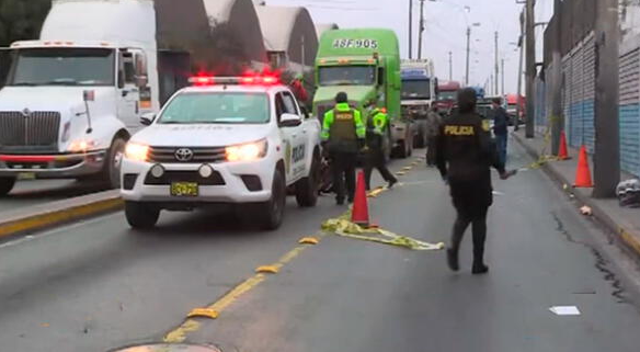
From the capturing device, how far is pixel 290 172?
1276cm

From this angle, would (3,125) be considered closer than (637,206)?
No

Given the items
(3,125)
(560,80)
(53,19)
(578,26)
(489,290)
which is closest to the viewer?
(489,290)

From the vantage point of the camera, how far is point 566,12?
41036mm

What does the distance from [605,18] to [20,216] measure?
953 centimetres

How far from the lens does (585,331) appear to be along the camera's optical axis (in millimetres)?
6603

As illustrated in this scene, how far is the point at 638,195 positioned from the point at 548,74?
35375mm

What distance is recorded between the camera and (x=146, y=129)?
11661 mm

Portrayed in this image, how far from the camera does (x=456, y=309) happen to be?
7312 mm

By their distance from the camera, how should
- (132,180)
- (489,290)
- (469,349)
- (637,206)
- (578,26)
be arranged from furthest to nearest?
(578,26)
(637,206)
(132,180)
(489,290)
(469,349)

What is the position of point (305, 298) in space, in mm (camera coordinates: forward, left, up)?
(7704, 127, -1055)

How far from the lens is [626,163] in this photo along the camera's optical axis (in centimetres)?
1990

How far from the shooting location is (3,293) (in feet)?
26.4

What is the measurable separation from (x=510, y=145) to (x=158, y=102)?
22.8 meters

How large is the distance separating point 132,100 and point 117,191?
2.78 metres

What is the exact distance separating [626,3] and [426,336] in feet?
69.0

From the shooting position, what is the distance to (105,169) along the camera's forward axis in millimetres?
16341

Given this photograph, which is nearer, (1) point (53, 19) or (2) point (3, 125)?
(2) point (3, 125)

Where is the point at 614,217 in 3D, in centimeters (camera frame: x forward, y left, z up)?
(1205, -397, -56)

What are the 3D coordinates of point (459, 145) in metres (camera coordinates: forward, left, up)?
(8.64, -1.35, 0.30)

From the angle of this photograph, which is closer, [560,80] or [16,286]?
[16,286]

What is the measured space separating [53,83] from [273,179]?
7.06 meters

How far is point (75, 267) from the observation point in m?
9.30
